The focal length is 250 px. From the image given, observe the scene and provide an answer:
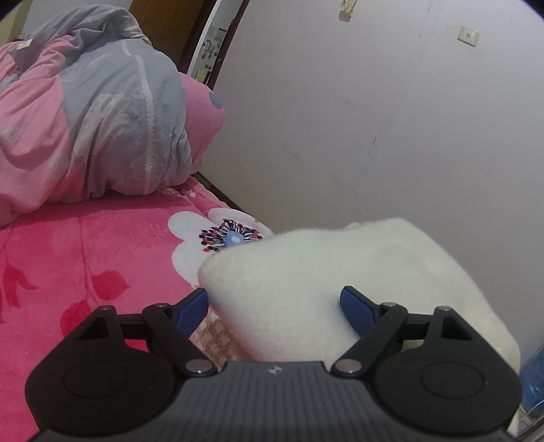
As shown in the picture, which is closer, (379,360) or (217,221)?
(379,360)

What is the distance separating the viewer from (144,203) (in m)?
0.403

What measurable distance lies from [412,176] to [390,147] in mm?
158

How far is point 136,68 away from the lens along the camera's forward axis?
0.312 meters

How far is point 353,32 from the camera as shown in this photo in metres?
0.898

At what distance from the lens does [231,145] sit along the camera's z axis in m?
1.507

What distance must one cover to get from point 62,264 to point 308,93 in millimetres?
1241

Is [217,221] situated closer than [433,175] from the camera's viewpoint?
Yes

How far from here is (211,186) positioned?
1690mm

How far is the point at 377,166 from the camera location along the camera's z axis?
3.291 feet

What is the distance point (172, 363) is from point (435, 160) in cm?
108.7

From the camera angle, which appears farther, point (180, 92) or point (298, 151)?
point (298, 151)

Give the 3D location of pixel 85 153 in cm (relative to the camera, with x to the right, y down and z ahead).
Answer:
(-28.2, -11.9, 28.8)

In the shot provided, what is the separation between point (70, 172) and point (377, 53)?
3.970 feet

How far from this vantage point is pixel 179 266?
31.7cm

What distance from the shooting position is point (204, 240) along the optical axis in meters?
0.382

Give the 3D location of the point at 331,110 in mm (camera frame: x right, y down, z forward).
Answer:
(272, -576, 1076)

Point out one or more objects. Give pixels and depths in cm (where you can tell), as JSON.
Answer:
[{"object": "pink flowered blanket", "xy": [85, 245], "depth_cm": 27.2}, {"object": "pale wall", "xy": [374, 119], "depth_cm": 96.3}, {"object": "blue bottle", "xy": [534, 384]}, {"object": "beige checked cloth", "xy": [218, 337]}, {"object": "folded white fleece garment", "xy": [340, 258]}]
